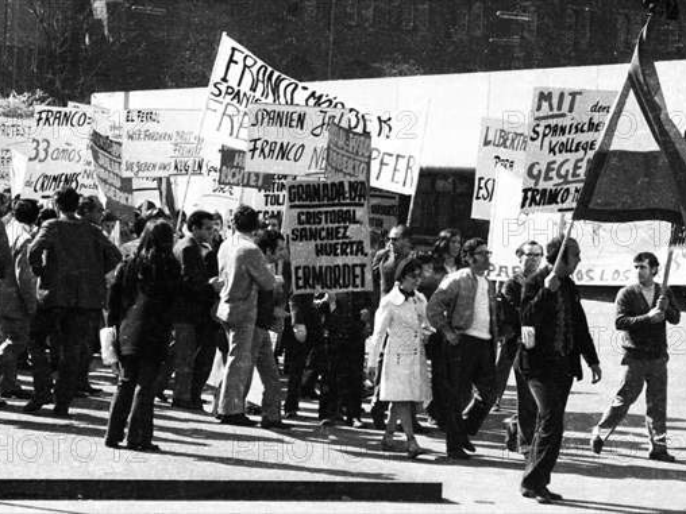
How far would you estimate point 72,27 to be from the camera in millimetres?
69642

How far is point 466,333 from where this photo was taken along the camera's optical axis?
42.8 ft

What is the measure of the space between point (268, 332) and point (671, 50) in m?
64.2

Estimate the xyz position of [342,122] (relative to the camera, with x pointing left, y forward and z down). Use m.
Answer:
(0.01, 17.52, -1.37)

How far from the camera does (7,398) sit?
46.7ft

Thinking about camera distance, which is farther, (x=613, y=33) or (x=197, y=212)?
(x=613, y=33)

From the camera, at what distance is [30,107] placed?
51.3 metres

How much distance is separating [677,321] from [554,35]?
64418 millimetres

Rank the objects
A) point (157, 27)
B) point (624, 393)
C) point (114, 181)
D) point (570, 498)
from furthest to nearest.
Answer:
point (157, 27) → point (114, 181) → point (624, 393) → point (570, 498)

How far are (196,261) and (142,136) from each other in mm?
11398

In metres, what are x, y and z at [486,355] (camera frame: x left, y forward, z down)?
(-1.10, 13.14, 0.75)

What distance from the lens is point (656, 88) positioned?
11.1 metres

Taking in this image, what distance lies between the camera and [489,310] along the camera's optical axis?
13.2m

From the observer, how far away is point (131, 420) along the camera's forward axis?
11479 mm

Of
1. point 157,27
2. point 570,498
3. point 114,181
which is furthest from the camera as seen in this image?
point 157,27

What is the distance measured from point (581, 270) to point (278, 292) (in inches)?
352

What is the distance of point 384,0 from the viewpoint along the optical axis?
75233 mm

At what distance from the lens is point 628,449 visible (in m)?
13.5

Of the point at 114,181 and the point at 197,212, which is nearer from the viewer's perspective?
the point at 197,212

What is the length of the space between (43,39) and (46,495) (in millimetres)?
61536

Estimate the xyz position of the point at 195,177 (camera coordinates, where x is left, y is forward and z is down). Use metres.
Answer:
(2.23, 26.06, -1.20)

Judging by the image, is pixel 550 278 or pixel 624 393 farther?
pixel 624 393

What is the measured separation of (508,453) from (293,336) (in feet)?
11.4
